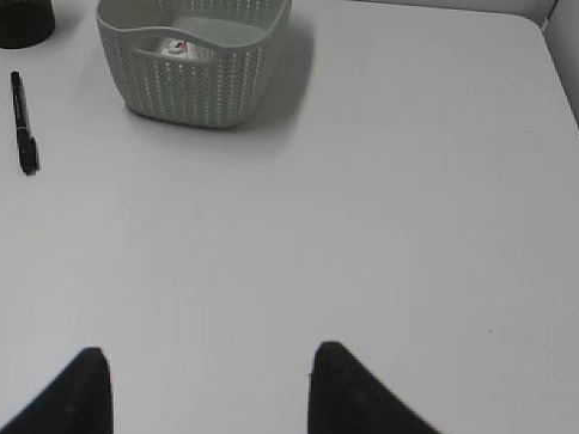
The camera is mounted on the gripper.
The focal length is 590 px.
Centering the tool tip on the basket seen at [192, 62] calls for a sideways translation of 1 centimeter to the left.
Along the gripper's pointing direction, the basket lies ahead of the fingertips by 38 centimeters.
For the arm to point straight at the basket, its up/down shift in the gripper's own frame is 3 centimeters up.
